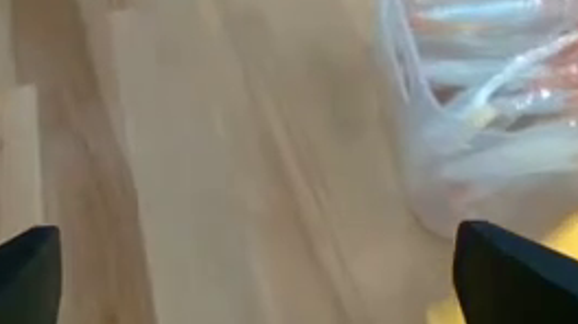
Could you estimate how far point (121, 174) is from the camera?
=> approx. 33.2 centimeters
Could you check if point (441, 130) is closer to the camera than 70 centimeters? (Y/N)
=> Y
Depth estimate for point (425, 12), please.
=> approx. 34.2 centimeters
Could you tell me how far apart point (441, 130) and point (336, 1) really are?
=> approx. 13.5 centimeters
What's the distance to point (130, 167) from the camera position?
=> approx. 33.5 centimeters
From the camera's point of view, which is nearer: point (395, 176) or point (336, 1)?
=> point (395, 176)
